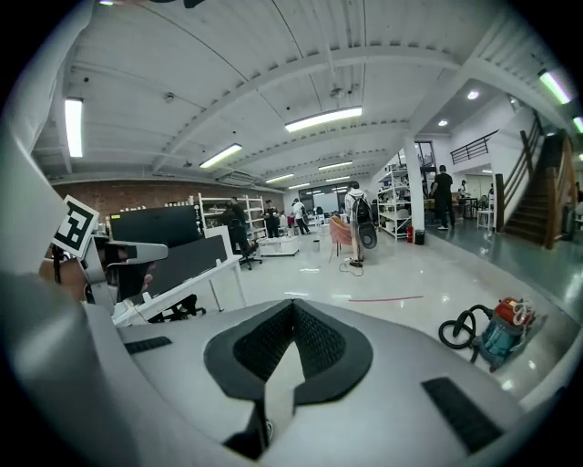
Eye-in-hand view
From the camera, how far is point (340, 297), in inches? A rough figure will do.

62

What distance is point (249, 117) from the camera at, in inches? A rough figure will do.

76

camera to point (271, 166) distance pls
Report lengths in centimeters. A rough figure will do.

476

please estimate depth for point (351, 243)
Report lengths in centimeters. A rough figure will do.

277

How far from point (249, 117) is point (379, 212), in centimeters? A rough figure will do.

523

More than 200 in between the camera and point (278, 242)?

no

